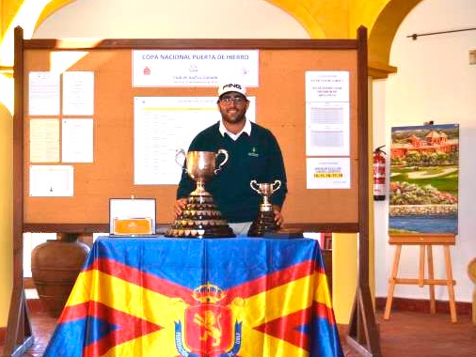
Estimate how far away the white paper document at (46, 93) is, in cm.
558.2
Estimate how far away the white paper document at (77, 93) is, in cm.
559.0
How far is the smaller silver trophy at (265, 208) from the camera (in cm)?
452.7
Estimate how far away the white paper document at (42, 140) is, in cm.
556.6
